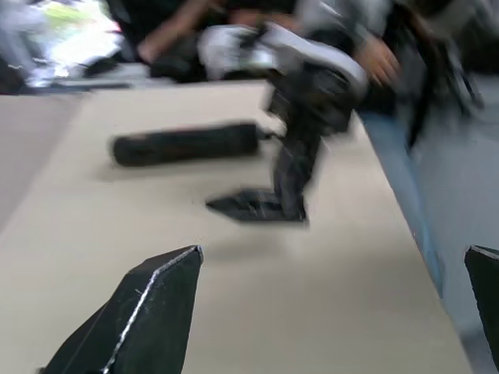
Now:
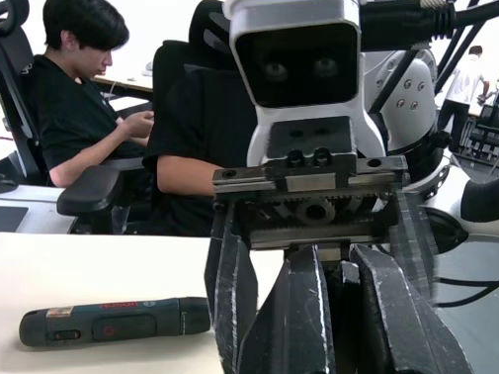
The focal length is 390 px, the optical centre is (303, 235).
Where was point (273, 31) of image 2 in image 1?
out of view
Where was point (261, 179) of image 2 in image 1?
moved
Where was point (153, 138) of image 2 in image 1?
[228, 0]
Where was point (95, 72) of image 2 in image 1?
out of view
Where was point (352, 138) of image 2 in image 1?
moved
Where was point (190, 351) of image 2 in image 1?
[245, 168]
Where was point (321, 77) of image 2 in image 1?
moved
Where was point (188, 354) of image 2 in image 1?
[243, 170]
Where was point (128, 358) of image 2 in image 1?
[194, 173]
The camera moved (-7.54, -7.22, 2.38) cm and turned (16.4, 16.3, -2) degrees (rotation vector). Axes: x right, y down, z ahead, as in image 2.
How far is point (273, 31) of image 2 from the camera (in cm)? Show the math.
Same point in image 1: out of view, so can't triangulate
Estimated depth ~ 11.8 cm
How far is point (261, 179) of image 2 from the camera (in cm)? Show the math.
Same point in image 1: it moved, so can't triangulate
Estimated depth ~ 14.1 cm
